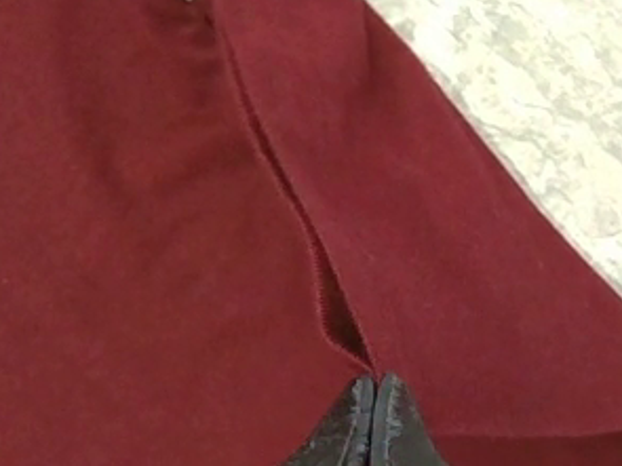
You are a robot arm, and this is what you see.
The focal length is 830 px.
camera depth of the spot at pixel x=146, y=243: 27.1cm.
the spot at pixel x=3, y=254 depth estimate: 27.0cm.
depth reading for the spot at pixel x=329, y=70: 26.7cm.
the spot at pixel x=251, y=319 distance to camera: 27.0cm.
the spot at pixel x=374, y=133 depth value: 27.0cm.
